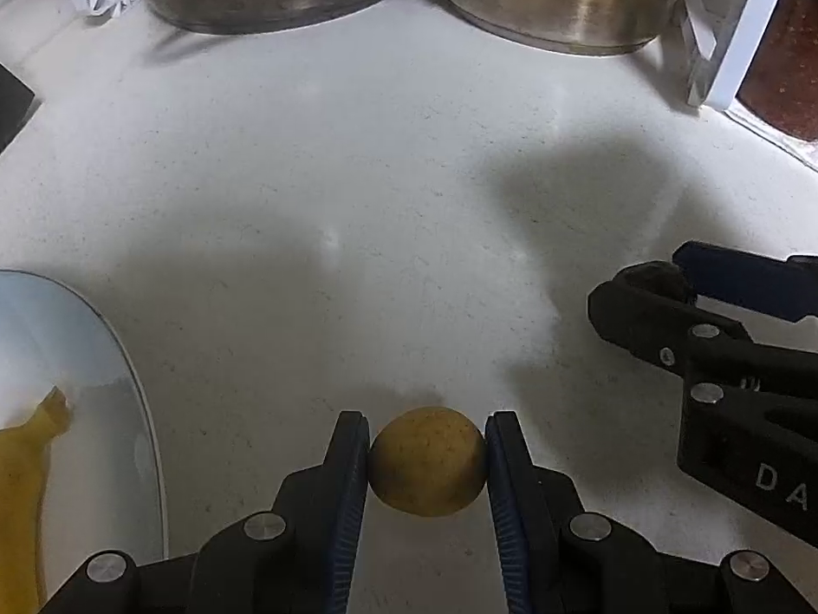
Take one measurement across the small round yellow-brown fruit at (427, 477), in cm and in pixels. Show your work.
Real size: about 2.5 cm
Edges: (427, 406), (427, 518)
Size in pixels = 518 - 406 = 112 px
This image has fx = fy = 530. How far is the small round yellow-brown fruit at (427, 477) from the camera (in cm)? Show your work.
Distance from the camera = focal length * real size / size in pixels = 530 * 2.5 / 112 = 11.8 cm
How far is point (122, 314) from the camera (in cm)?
17.3
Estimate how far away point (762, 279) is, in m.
0.147
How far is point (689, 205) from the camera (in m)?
0.211
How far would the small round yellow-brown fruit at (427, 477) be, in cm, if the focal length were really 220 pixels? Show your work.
Distance from the camera = focal length * real size / size in pixels = 220 * 2.5 / 112 = 4.9 cm
